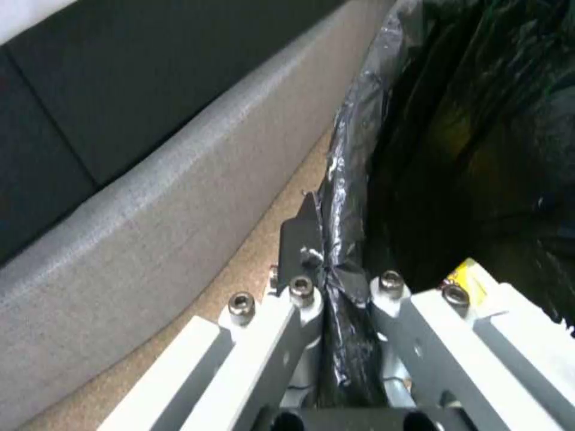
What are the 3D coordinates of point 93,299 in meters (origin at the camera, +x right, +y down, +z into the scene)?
(-0.215, 0.066, 0.318)

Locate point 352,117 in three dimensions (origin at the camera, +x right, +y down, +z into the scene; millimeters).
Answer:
(28, -33, 125)

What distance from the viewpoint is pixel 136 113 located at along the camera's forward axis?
0.957ft

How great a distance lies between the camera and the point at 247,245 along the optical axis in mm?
480

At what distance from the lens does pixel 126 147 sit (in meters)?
0.299

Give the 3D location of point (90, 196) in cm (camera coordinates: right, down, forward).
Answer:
(-20.3, -1.9, 29.4)

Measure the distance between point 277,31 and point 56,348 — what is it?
0.392 meters

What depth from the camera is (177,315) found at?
430 mm

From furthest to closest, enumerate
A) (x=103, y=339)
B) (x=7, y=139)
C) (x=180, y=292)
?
1. (x=180, y=292)
2. (x=103, y=339)
3. (x=7, y=139)

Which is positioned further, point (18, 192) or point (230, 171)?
point (230, 171)

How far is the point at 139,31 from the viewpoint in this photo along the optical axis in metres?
0.261

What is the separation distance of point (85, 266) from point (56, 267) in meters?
0.023

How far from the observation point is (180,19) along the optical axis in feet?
0.932

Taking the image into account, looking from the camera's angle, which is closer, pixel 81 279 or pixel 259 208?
pixel 81 279

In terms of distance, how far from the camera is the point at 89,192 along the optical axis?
292 mm

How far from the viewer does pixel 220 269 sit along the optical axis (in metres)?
0.458

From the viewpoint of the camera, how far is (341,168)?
120 mm

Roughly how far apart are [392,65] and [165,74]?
0.248 m

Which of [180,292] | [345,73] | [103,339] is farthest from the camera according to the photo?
[345,73]

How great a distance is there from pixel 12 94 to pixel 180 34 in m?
0.143

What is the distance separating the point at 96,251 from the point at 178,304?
14.8 centimetres

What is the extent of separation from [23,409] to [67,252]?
0.197 meters
